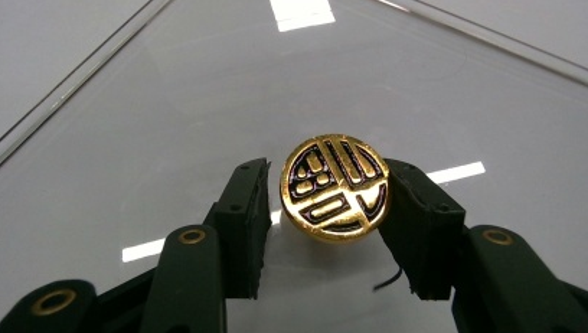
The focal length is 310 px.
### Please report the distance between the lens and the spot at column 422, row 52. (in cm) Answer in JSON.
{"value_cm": 16.1}

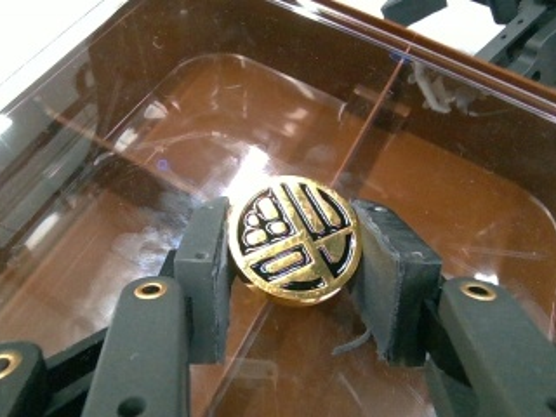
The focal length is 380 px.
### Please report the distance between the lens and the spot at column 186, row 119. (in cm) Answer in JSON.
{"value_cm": 21.6}

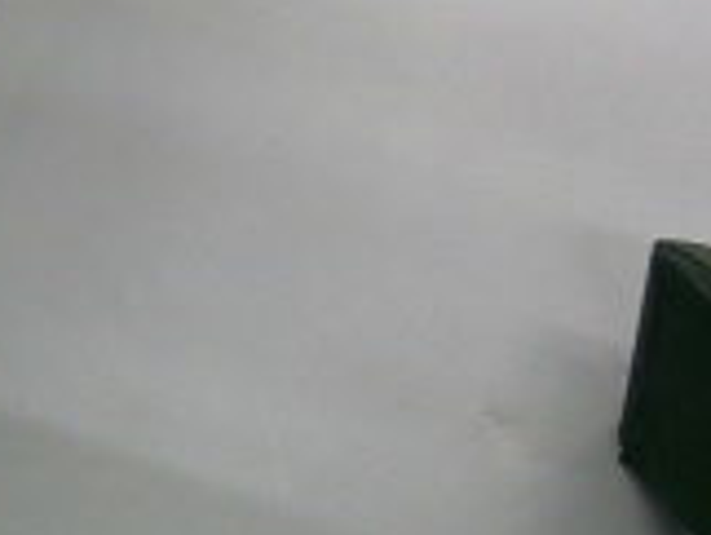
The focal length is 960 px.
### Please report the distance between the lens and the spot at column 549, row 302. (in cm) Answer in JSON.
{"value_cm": 15.0}

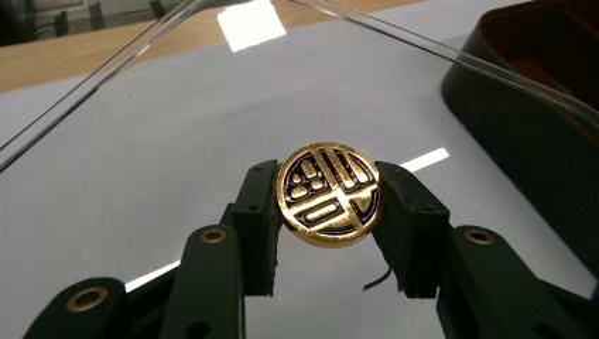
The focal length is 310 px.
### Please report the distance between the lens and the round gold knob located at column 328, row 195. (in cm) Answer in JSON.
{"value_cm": 9.2}

